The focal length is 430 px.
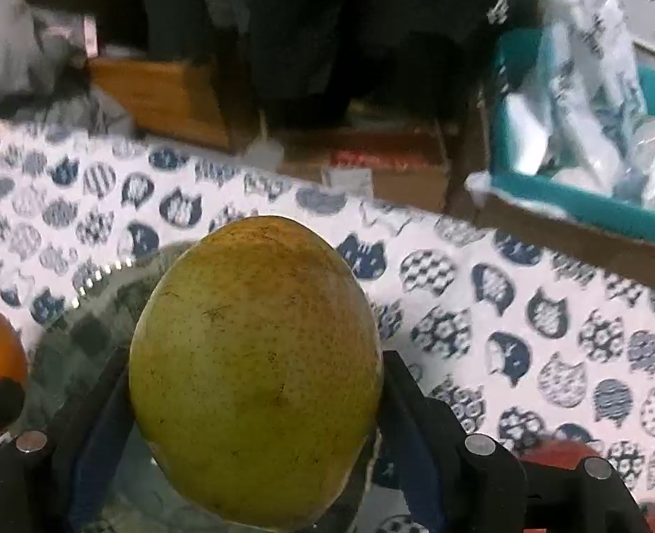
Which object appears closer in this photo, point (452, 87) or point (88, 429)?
point (88, 429)

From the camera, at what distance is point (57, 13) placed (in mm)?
678

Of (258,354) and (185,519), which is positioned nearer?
(258,354)

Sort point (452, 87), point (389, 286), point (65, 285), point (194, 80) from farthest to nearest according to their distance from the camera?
1. point (194, 80)
2. point (452, 87)
3. point (65, 285)
4. point (389, 286)

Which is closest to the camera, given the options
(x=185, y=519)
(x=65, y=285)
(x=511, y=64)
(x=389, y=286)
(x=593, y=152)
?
(x=185, y=519)

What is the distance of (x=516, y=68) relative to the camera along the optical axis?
1.544 feet

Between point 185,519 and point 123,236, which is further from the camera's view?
point 123,236

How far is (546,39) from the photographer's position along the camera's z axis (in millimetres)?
359

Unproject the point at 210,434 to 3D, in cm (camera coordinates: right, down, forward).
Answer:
(-2.1, 3.3, 7.7)

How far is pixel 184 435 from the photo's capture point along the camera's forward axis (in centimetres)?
7.9

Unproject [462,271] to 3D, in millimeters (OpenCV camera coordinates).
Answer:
(94, 4, 291)

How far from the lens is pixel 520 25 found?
1.517 ft

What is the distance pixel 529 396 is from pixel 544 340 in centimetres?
4.1

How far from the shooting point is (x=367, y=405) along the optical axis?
9.2cm

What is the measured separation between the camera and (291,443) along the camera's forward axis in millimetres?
79

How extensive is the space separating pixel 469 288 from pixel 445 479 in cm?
22.5

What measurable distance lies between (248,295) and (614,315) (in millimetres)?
306

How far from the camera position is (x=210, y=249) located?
9.2cm

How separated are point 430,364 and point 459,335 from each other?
0.089 ft

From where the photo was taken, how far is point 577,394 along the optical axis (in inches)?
10.32

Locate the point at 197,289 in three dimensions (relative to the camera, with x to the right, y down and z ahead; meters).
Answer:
(-0.026, 0.005, 0.084)

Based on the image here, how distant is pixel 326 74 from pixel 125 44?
1.867ft

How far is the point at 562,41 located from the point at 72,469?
479mm
